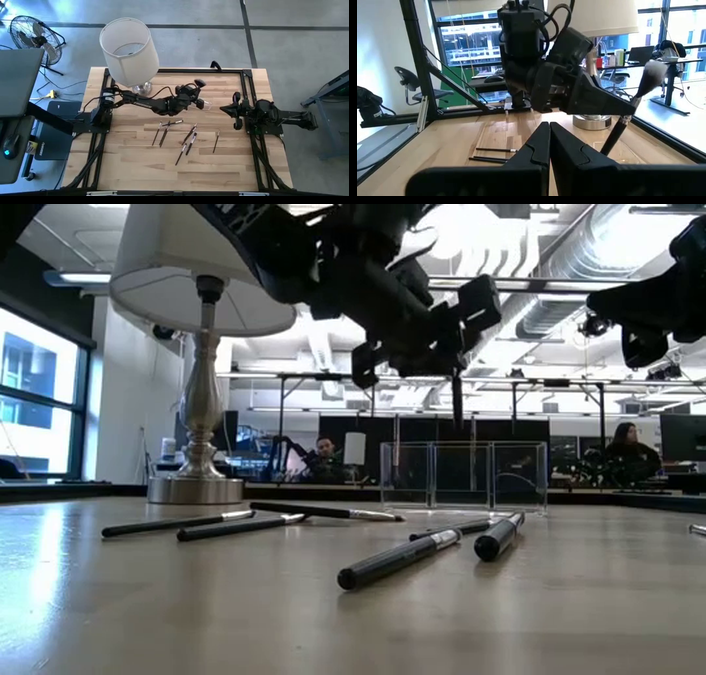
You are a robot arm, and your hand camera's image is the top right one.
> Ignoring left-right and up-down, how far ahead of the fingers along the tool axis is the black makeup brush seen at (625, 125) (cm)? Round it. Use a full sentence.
Moving straight along its axis, the tool tip reaches the level of the black makeup brush seen at (625, 125) after 10 cm.
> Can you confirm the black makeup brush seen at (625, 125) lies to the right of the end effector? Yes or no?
Yes.
